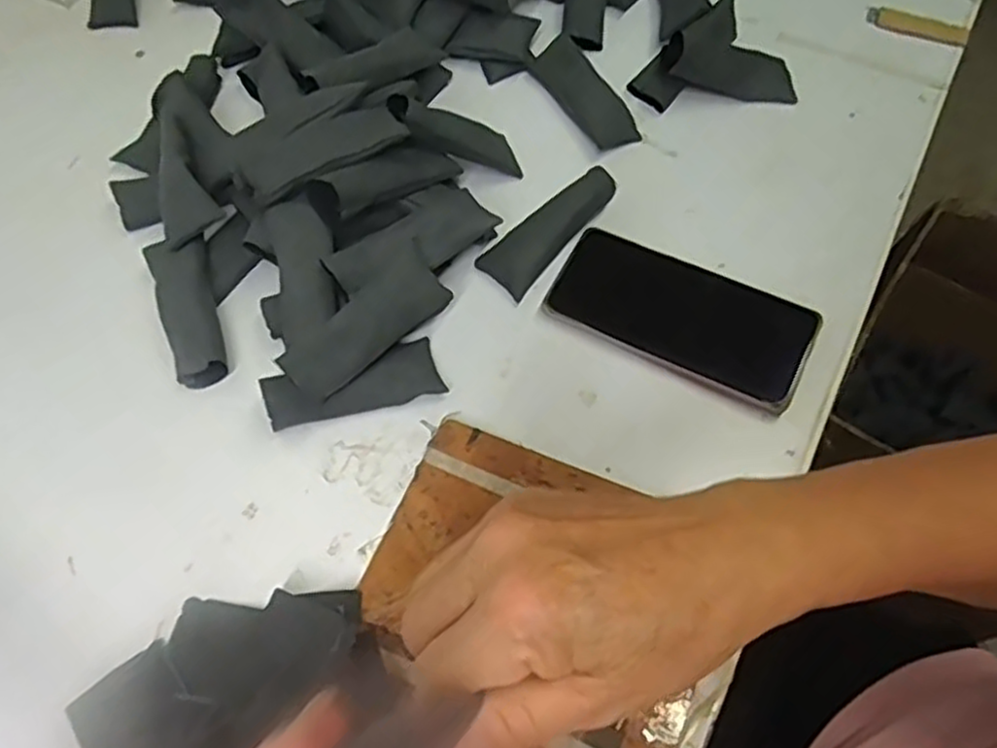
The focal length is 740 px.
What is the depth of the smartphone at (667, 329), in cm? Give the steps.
Opposite edges: (563, 266), (803, 365)
Real size across the view ≈ 16.4 cm
Apparent size = sqrt((803 - 563)^2 + (365 - 266)^2) = 260 px
Distance from the camera = focal length * real size / apparent size = 740 * 16.4 / 260 = 46.7 cm
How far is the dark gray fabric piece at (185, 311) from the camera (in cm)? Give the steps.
Opposite edges: (165, 241), (193, 388)
Real size across the view ≈ 9.6 cm
Apparent size = sqrt((193 - 165)^2 + (388 - 241)^2) = 150 px
Distance from the camera = focal length * real size / apparent size = 740 * 9.6 / 150 = 47.4 cm
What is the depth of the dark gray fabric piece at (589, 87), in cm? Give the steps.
Opposite edges: (549, 45), (637, 142)
Real size across the view ≈ 9.8 cm
Apparent size = sqrt((637 - 549)^2 + (142 - 45)^2) = 131 px
Distance from the camera = focal length * real size / apparent size = 740 * 9.8 / 131 = 55.4 cm
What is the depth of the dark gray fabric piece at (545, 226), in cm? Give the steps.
Opposite edges: (600, 167), (496, 282)
Real size across the view ≈ 10.4 cm
Apparent size = sqrt((600 - 496)^2 + (282 - 167)^2) = 155 px
Distance from the camera = focal length * real size / apparent size = 740 * 10.4 / 155 = 49.7 cm
